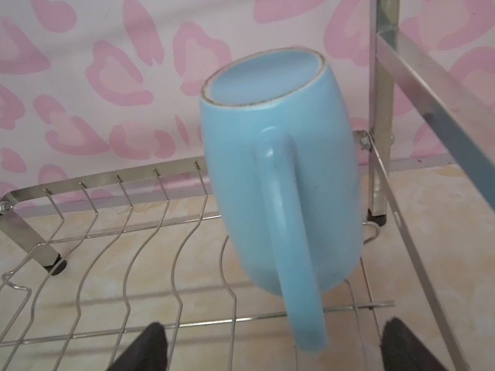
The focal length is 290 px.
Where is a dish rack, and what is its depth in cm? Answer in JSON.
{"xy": [388, 1], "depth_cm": 14.7}
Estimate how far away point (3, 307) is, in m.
0.27
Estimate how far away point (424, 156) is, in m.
0.32
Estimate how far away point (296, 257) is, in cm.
10.6
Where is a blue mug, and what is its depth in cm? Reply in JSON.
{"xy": [281, 190], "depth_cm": 10.8}
